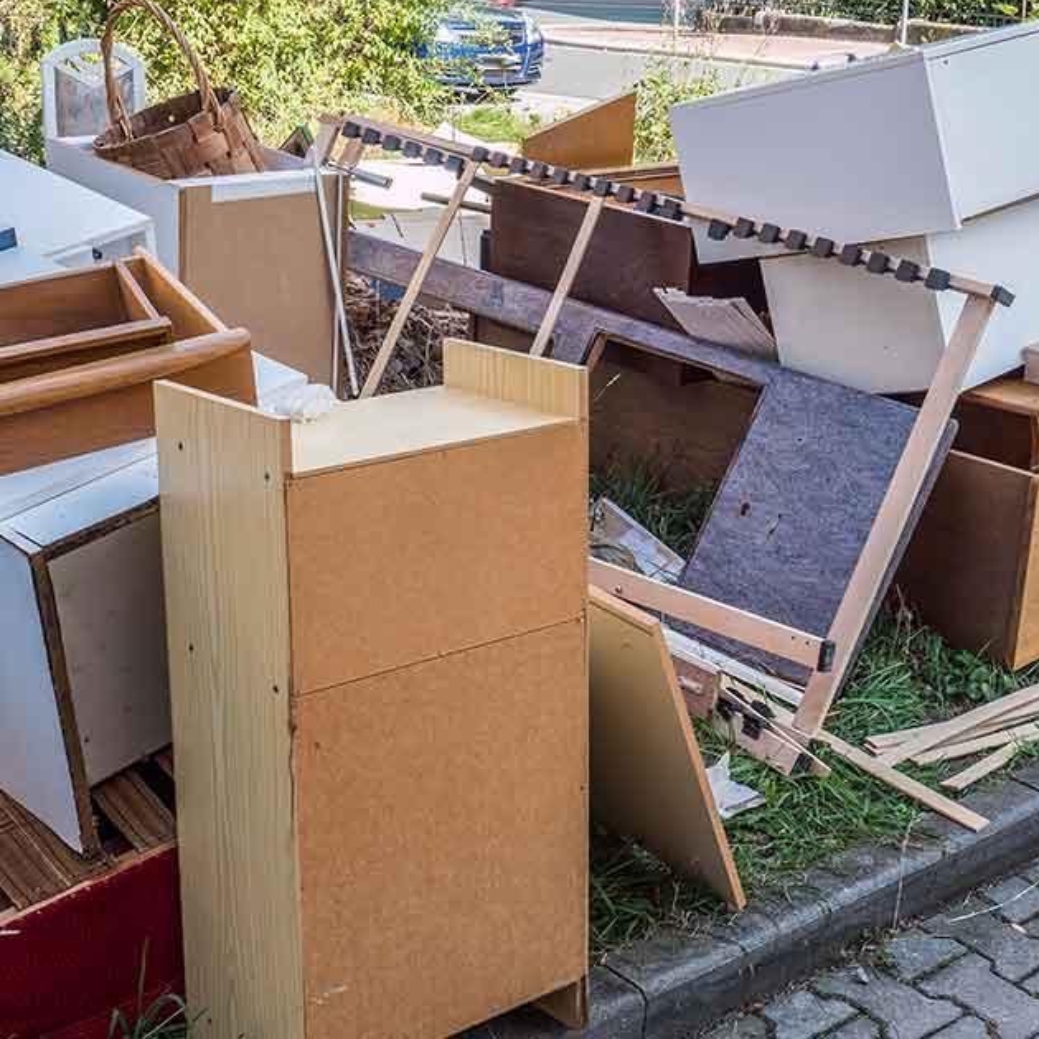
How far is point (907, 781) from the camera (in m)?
3.455
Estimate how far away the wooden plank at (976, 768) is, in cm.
358.6
